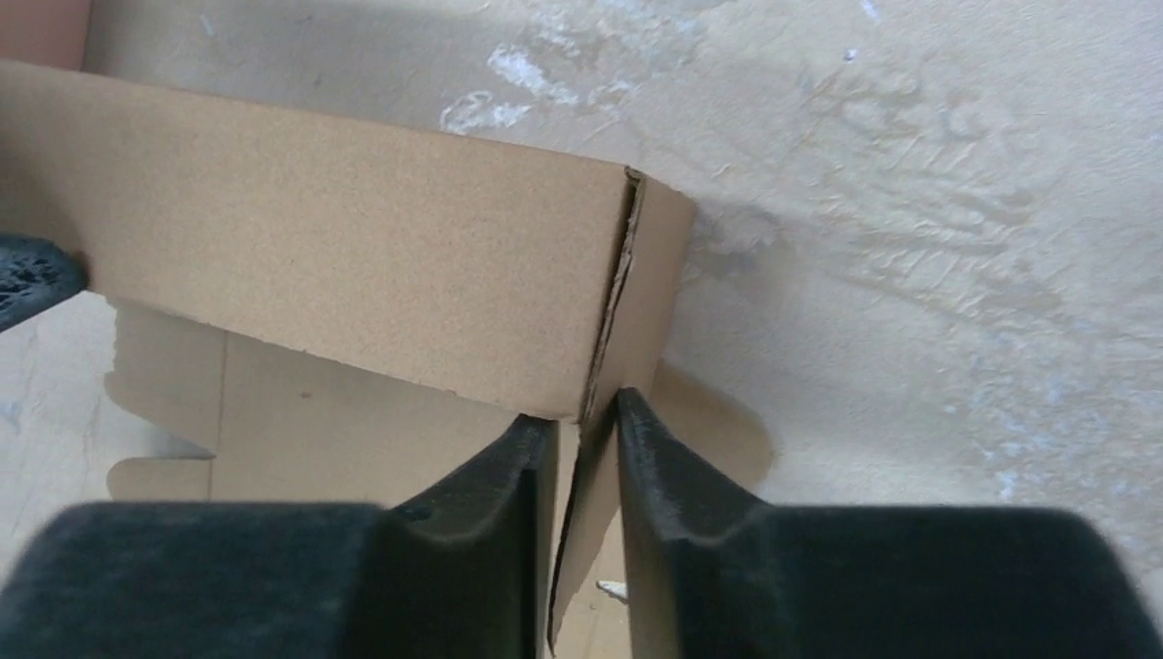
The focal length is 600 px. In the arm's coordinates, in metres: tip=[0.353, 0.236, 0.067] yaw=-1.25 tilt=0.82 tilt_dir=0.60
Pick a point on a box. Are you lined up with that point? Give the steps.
Box: at (450, 261)
Spot straight below the gripper: (635, 365)
Error right in the picture ≈ -0.015 m
Error up in the picture ≈ 0.034 m
Picture right, in the arm's axes = (cos(yaw), sin(yaw)) = (cos(-1.25), sin(-1.25)) = (0.315, -0.949)
Picture up, in the arm's axes = (-sin(yaw), cos(yaw)) = (0.949, 0.315)
Move = error right · picture right + error up · picture up = -0.015 · (0.315, -0.949) + 0.034 · (0.949, 0.315) = (0.028, 0.025) m
New position = tip + move = (0.353, 0.236) + (0.028, 0.025) = (0.381, 0.261) m
Distance to move = √(0.028² + 0.025²) = 0.038 m
Lined up (within 0.02 m)? 0.038 ≥ 0.02, so no
